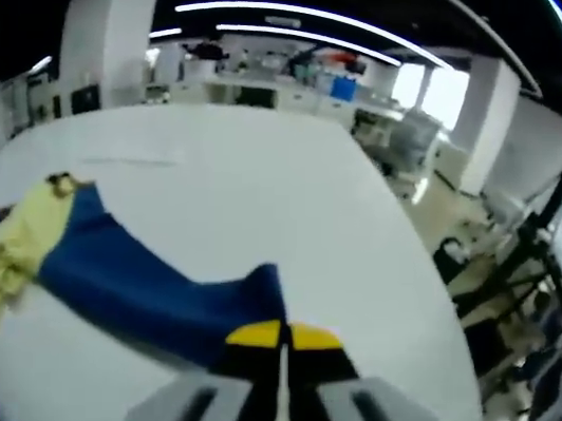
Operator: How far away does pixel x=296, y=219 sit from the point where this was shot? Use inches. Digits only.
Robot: 11.9
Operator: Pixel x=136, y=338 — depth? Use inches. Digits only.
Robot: 5.4
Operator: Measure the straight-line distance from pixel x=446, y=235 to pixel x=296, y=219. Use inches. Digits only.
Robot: 90.1
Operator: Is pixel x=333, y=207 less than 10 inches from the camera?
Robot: No.
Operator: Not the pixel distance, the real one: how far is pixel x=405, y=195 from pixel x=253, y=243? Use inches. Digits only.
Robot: 101.6
